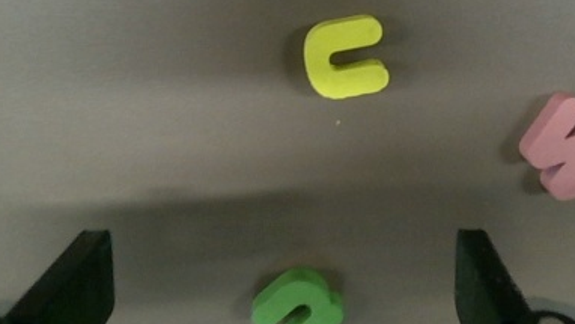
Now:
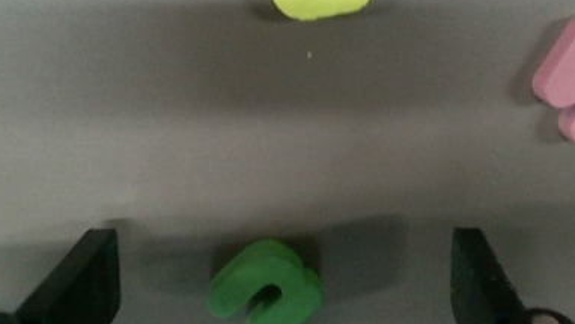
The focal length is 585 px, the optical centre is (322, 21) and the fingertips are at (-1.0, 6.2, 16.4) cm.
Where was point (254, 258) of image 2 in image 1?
[289, 283]
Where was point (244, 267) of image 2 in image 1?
[281, 289]
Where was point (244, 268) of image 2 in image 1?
[281, 291]
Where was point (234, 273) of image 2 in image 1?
[272, 294]
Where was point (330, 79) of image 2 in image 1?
[354, 140]
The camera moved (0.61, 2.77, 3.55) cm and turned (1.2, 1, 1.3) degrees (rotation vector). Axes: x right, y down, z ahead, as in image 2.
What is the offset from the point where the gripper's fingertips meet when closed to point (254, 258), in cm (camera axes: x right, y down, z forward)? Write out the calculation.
Match in image 1: (289, 283)
Lens distortion: small
Without the rotation = (289, 283) rotated by (-1.2, -1, -1.3) degrees = (285, 299)
Parallax in y = 299 - 258 = 41 px
Pixels from centre = 299 - 21 = 278 px
Depth = (focal length · move down - pixels from centre · move ahead) / parallax = (585 · 2.77 - 278 · 3.55) / 41 = (1620.45 - 986.9) / 41 = 633.55 / 41 = 15.5 cm
Right of the camera = (x - centre x) · depth / focal length = (254 - 322) · 15.5 / 585 = -1.8 cm
Down from the camera = (y - centre y) · depth / focal length = (258 - 21) · 15.5 / 585 = 6.3 cm
Offset = (right, down, depth) - fingertips = (-1.8, 6.3, 15.5) - (-1.0, 6.2, 16.4) = (-0.8, 0.1, -0.9) cm
Is that point where the fingertips would close? yes
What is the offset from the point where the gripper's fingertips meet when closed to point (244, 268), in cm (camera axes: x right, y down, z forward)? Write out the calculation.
Match in image 1: (281, 291)
Lens distortion: small
Without the rotation = (281, 291) rotated by (-1.2, -1, -1.3) degrees = (277, 307)
Parallax in y = 307 - 268 = 39 px
Pixels from centre = 307 - 21 = 286 px
Depth = (focal length · move down - pixels from centre · move ahead) / parallax = (585 · 2.77 - 286 · 3.55) / 39 = (1620.45 - 1015.3) / 39 = 605.15 / 39 = 15.5 cm
Right of the camera = (x - centre x) · depth / focal length = (244 - 322) · 15.5 / 585 = -2.1 cm
Down from the camera = (y - centre y) · depth / focal length = (268 - 21) · 15.5 / 585 = 6.5 cm
Offset = (right, down, depth) - fingertips = (-2.1, 6.5, 15.5) - (-1.0, 6.2, 16.4) = (-1.1, 0.3, -0.9) cm
Is that point where the fingertips would close? yes
